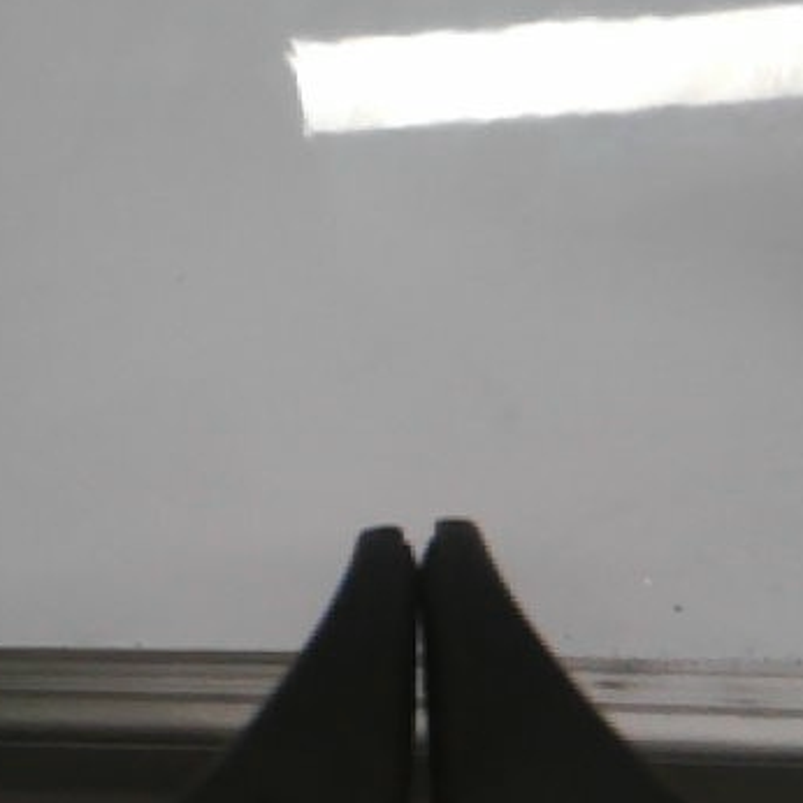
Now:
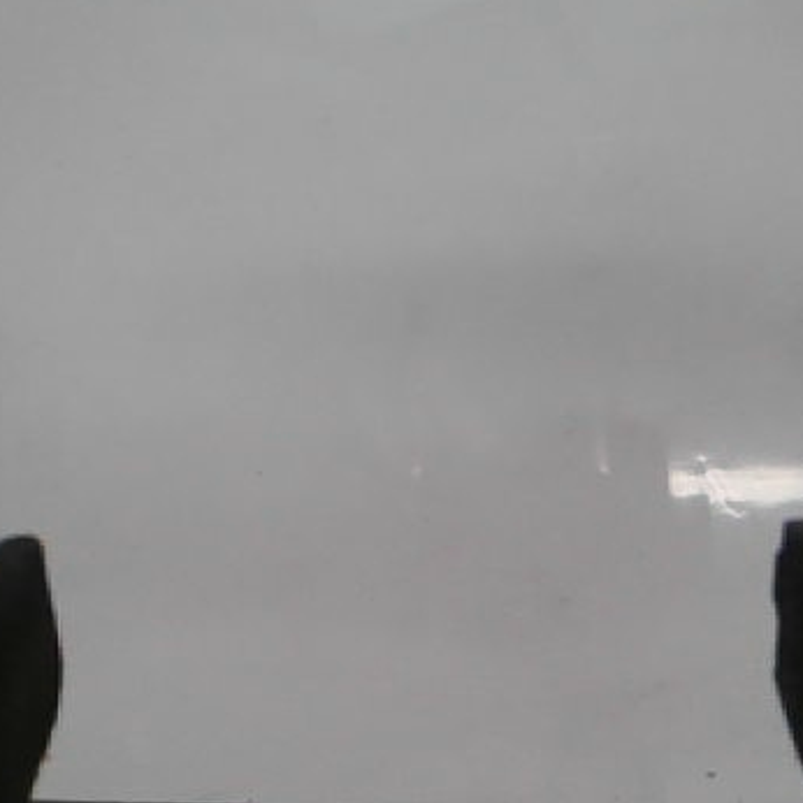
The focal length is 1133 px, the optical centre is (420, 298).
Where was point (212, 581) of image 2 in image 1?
[115, 393]
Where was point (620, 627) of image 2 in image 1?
[574, 441]
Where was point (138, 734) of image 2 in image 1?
[11, 565]
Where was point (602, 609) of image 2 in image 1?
[553, 421]
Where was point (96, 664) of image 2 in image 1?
out of view
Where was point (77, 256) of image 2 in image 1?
[4, 60]
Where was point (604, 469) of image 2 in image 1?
[558, 272]
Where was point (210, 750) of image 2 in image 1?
[94, 584]
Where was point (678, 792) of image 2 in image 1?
[640, 629]
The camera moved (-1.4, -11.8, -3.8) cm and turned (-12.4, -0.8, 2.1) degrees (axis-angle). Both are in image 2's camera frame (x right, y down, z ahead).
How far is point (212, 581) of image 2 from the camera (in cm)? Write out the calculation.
Same point in image 1: (115, 393)
Lens distortion: small
Corrected for the turn = (115, 393) rotated by (12.4, 0.8, -2.1) degrees = (130, 158)
Parallax in y = 158 - 581 = -423 px
Pixels from centre = 158 - 298 = -140 px
Depth = (focal length * move down - pixels from centre * move ahead) / parallax = (1133 * (-11.8) - (-140) * (-3.8)) / (-423) = (-13369.4 - 532) / (-423) = -13901.4 / (-423) = 32.9 cm
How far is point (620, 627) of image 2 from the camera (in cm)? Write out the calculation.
Same point in image 1: (574, 441)
Lens distortion: small
Corrected for the turn = (574, 441) rotated by (12.4, 0.8, -2.1) degrees = (590, 189)
Parallax in y = 189 - 627 = -438 px
Pixels from centre = 189 - 298 = -109 px
Depth = (focal length * move down - pixels from centre * move ahead) / parallax = (1133 * (-11.8) - (-109) * (-3.8)) / (-438) = (-13369.4 - 414.2) / (-438) = -13783.6 / (-438) = 31.5 cm
